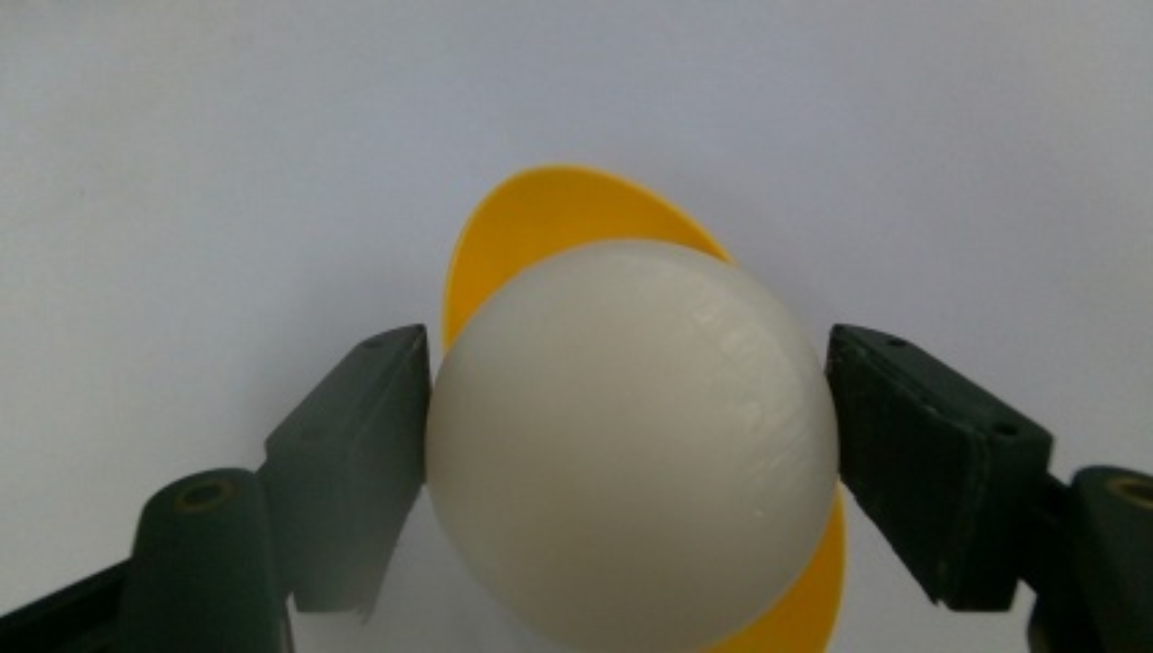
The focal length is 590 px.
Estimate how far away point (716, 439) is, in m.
0.08
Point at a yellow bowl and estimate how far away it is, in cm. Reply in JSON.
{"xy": [561, 208], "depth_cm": 15.1}
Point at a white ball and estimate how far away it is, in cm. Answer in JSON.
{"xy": [634, 423], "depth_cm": 8.0}
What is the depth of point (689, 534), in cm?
7.9
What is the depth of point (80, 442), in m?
0.20
